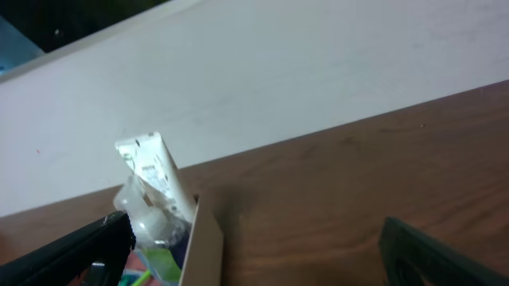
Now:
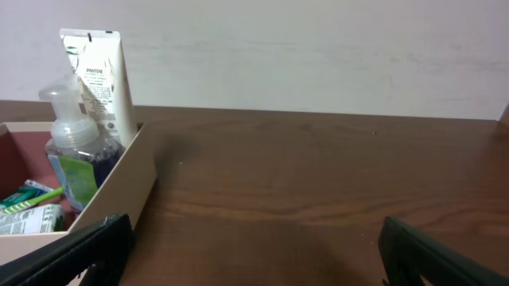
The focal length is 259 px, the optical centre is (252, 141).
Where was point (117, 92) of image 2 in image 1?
[171, 180]
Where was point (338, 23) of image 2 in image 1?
[346, 32]
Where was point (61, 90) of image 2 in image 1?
[129, 195]
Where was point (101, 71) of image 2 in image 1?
[153, 167]
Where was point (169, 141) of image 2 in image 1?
[224, 195]
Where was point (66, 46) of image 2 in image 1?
[122, 154]
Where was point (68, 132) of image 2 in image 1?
[143, 228]
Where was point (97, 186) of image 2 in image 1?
[179, 267]
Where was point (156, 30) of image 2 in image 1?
[184, 99]
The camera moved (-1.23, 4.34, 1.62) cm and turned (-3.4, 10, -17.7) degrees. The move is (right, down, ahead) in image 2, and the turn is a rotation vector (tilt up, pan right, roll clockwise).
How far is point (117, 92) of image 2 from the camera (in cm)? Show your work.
Match in image 1: (171, 180)
Lens distortion: small
Without the rotation = (171, 180) rotated by (3.4, -10, 17.7) degrees = (113, 131)
Disparity in y = 131 - 92 = 39 px
Pixels from centre = 131 - 141 = -10 px
Depth = (focal length * move down - pixels from centre * move ahead) / disparity = (259 * 4.34 - (-10) * 1.62) / 39 = (1124.06 - (-16.2)) / 39 = 1140.26 / 39 = 29.2 cm
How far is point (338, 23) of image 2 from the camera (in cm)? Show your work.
Match in image 1: (346, 32)
Lens distortion: small
Without the rotation = (346, 32) rotated by (3.4, -10, 17.7) degrees = (329, 47)
Disparity in y = 47 - 23 = 24 px
Pixels from centre = 47 - 141 = -94 px
Depth = (focal length * move down - pixels from centre * move ahead) / disparity = (259 * 4.34 - (-94) * 1.62) / 24 = (1124.06 - (-152.28)) / 24 = 1276.34 / 24 = 53.2 cm
